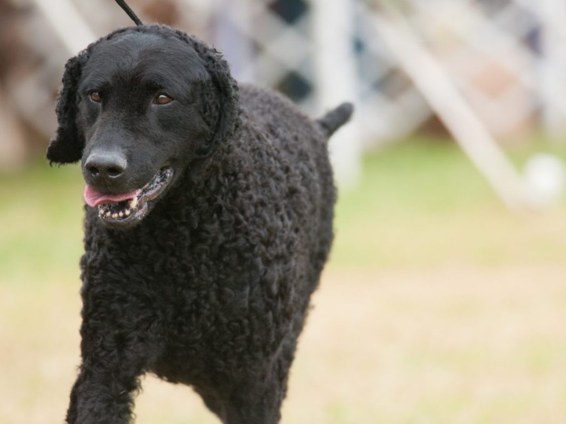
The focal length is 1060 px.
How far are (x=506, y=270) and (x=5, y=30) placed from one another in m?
8.52

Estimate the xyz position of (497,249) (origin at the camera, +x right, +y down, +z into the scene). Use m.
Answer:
(1.94, 0.34, 9.55)

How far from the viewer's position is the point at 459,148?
15.1 metres

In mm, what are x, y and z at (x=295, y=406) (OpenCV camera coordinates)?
(67, 1049, 5699)

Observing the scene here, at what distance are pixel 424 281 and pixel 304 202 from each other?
15.5 ft

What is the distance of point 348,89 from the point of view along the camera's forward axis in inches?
519

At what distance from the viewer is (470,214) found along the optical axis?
11.0 meters

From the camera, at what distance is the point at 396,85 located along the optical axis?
1631cm

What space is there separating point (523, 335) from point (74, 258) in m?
4.22

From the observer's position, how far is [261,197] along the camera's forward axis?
375 centimetres

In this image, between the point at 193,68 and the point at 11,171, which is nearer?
the point at 193,68

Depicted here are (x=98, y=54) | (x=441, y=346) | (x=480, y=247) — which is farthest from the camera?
(x=480, y=247)

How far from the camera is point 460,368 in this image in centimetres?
630

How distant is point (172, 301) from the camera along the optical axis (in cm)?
357

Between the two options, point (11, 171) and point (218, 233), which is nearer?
point (218, 233)

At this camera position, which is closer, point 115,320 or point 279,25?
point 115,320

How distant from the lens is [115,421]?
11.3 ft

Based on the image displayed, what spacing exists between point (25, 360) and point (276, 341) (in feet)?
10.6

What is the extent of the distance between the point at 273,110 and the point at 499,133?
39.9 ft

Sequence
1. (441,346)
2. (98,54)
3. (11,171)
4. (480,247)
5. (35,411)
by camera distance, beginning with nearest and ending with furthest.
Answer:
(98,54) → (35,411) → (441,346) → (480,247) → (11,171)

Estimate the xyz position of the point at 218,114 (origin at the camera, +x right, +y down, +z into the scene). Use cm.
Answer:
(-22, -33, 354)

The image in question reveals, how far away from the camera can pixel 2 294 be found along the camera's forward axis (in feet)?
26.8

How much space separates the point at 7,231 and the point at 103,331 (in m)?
7.22
